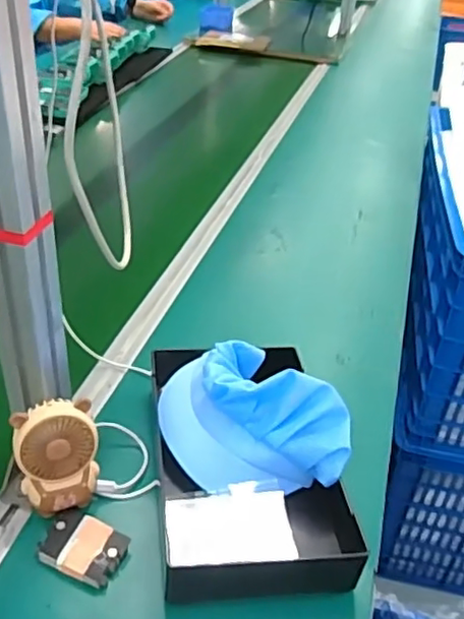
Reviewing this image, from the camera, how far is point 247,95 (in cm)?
227.5

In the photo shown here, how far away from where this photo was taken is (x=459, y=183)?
6.781 feet

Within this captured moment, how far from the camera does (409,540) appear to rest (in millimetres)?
1379

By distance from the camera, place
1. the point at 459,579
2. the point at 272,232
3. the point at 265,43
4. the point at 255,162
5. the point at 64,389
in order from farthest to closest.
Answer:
the point at 265,43
the point at 459,579
the point at 255,162
the point at 272,232
the point at 64,389

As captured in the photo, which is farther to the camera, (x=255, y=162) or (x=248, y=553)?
(x=255, y=162)

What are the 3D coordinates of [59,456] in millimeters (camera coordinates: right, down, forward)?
(-148, 127, 533)

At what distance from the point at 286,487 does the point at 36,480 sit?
23.6 centimetres

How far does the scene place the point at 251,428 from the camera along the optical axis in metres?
0.607

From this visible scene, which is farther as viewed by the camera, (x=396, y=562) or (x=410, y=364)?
(x=396, y=562)

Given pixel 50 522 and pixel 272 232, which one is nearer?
pixel 50 522

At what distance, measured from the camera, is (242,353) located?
2.192 feet

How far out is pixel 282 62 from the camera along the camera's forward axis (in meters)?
2.244

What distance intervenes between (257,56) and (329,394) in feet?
6.193

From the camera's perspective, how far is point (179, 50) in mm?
2133

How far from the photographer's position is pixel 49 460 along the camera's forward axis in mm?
532

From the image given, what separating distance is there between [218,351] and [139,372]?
0.472 ft

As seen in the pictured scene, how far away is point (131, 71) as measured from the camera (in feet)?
6.369

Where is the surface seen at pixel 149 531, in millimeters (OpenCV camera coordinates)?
(-75, 201, 568)

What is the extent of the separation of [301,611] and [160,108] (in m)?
1.865

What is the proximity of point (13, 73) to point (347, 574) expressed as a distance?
1.530 feet

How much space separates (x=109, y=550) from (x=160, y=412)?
0.147 metres

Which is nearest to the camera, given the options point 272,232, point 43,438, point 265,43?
point 43,438

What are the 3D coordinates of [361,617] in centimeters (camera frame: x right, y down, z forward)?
(10.8, 25.8, 53.5)
